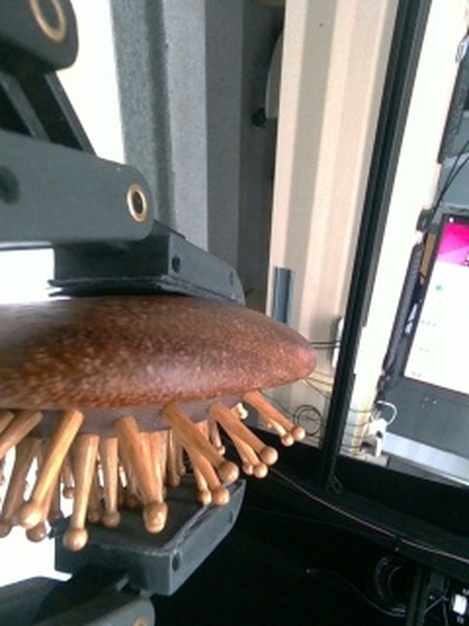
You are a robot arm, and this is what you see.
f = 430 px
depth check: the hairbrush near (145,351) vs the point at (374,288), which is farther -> the point at (374,288)
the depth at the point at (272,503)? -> approx. 1.28 meters
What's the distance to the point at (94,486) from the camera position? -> approx. 0.08 meters
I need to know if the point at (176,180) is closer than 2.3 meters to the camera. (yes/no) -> yes
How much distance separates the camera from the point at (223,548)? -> approx. 1.28 meters
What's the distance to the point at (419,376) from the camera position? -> approx. 1.61 meters
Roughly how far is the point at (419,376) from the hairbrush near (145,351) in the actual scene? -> approx. 1.72 meters
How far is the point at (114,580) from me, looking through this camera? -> approx. 0.07 meters
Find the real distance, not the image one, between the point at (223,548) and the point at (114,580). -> approx. 1.39 meters
